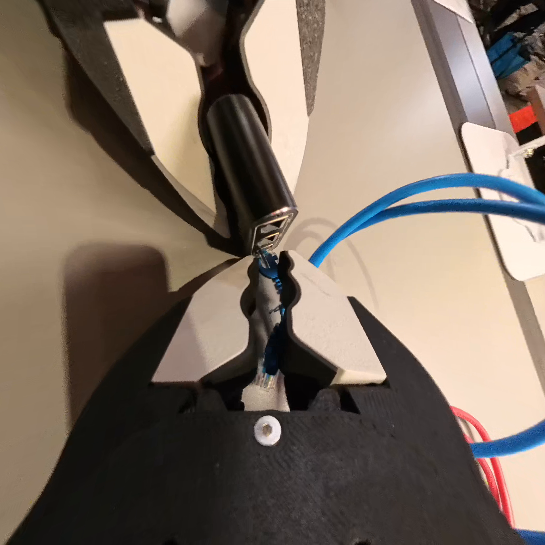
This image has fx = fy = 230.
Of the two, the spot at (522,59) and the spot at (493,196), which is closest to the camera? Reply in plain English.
The spot at (493,196) is the nearer one.
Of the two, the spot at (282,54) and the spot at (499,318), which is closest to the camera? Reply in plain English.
The spot at (282,54) is the nearer one.
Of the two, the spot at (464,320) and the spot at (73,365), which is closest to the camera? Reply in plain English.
The spot at (73,365) is the nearer one.
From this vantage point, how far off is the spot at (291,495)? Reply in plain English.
Maybe 41 mm.
